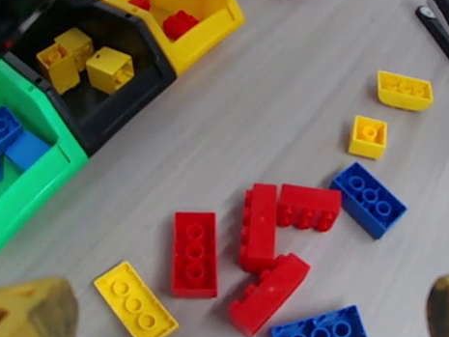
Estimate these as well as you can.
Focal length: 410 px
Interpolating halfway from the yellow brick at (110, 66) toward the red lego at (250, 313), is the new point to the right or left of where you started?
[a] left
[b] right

b

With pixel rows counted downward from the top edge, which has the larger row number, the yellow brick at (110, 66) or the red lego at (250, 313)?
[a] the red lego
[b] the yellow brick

a

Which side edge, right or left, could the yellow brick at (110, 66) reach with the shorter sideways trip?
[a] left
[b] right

a

